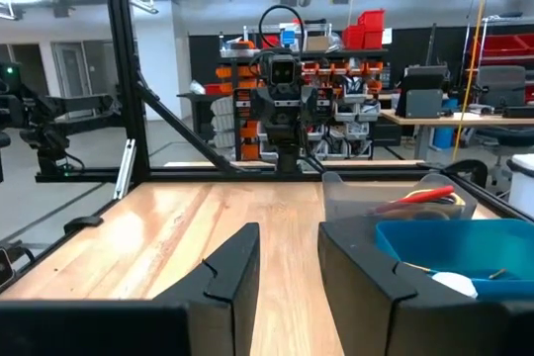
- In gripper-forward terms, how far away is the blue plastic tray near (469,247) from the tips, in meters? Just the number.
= 0.253
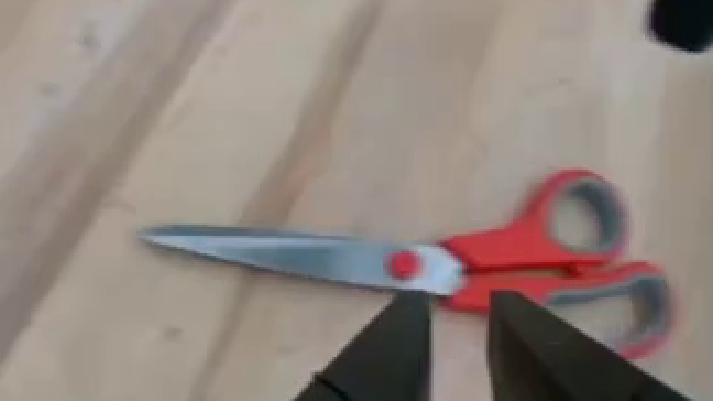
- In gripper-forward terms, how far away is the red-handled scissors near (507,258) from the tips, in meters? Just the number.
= 0.128
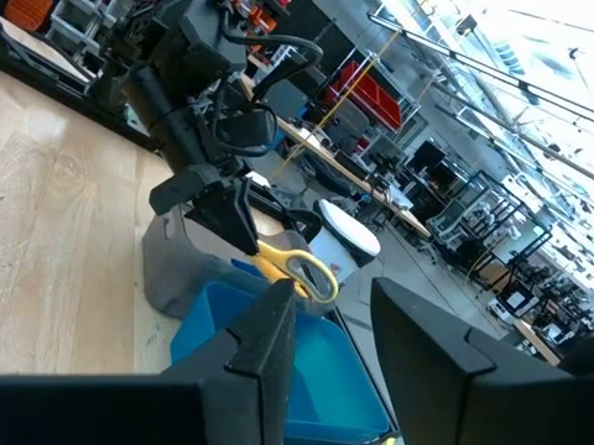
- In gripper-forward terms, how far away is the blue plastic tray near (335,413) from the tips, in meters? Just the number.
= 0.212
